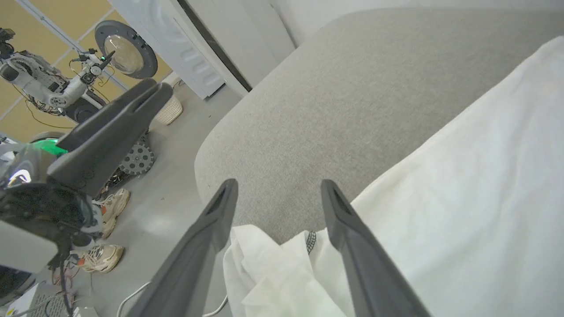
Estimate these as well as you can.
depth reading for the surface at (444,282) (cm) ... 13.4
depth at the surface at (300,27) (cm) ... 84.1
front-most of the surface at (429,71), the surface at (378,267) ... surface at (378,267)
